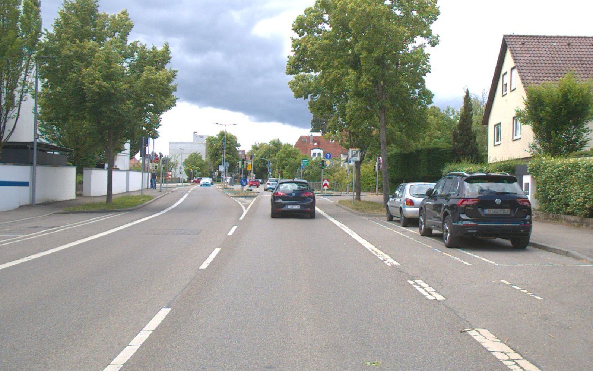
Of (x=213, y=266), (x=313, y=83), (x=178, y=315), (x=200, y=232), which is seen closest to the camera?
(x=178, y=315)

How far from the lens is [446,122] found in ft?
197

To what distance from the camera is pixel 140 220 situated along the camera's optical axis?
21844mm

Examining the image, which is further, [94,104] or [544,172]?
[94,104]

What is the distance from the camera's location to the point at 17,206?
25.3 metres

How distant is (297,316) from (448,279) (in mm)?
3417

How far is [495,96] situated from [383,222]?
21.8 m

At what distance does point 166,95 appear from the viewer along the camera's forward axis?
27.0m

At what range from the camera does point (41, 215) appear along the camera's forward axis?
23161 millimetres

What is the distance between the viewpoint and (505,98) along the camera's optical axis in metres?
37.0

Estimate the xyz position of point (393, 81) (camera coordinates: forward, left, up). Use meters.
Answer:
(24.30, -3.94, 4.01)

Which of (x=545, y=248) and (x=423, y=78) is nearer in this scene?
(x=545, y=248)

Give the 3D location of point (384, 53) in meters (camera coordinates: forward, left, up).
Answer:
(24.11, -3.55, 5.07)

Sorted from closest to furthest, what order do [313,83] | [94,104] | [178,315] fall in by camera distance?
1. [178,315]
2. [94,104]
3. [313,83]

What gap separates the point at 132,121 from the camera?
25.9m

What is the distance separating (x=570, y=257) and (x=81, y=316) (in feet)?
30.7

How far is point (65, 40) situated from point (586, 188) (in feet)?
73.8

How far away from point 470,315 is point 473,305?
622 mm

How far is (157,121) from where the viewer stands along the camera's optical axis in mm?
30549

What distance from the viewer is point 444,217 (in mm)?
13917

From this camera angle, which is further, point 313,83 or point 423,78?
point 313,83

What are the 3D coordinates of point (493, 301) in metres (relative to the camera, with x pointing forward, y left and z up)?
(7.69, -2.54, -1.42)

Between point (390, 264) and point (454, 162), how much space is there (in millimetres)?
21971
